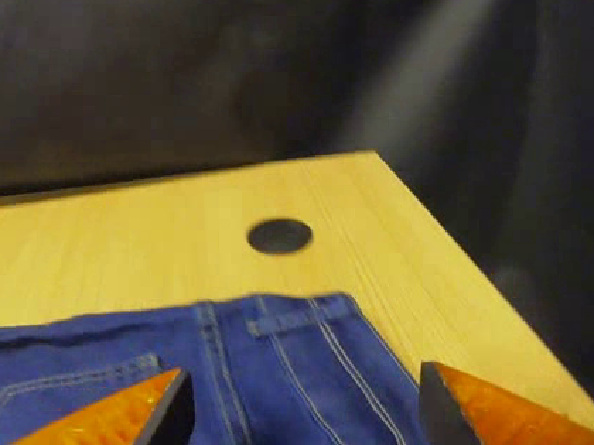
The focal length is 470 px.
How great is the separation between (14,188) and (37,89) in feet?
0.422

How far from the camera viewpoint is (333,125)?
491 mm

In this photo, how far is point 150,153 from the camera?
0.433 meters

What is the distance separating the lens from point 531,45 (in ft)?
1.565

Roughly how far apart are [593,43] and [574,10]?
0.051m

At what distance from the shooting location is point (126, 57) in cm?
36.7

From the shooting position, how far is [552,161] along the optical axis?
0.534 m

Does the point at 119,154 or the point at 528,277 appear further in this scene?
the point at 528,277

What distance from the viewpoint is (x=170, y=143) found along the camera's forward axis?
43.4 centimetres

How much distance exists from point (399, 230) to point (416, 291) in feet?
0.256

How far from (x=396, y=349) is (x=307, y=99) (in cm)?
31.5

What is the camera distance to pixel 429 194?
1.940 feet

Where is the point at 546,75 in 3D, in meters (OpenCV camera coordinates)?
(0.325, -0.211, 0.491)

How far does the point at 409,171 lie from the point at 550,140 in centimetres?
20.5

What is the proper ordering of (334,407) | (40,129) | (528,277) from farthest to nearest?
(528,277), (40,129), (334,407)

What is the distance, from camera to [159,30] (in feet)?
1.184

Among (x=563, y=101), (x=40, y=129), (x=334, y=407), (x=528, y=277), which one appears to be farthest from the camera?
(x=528, y=277)

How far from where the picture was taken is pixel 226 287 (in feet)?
0.991

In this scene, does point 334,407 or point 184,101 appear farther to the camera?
point 184,101

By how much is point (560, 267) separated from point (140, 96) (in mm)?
604

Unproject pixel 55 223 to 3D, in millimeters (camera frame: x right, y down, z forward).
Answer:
(-218, 6, 367)

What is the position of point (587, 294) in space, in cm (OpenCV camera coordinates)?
(41.2, 12.7, 54.2)

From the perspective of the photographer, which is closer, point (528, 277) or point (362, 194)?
point (362, 194)
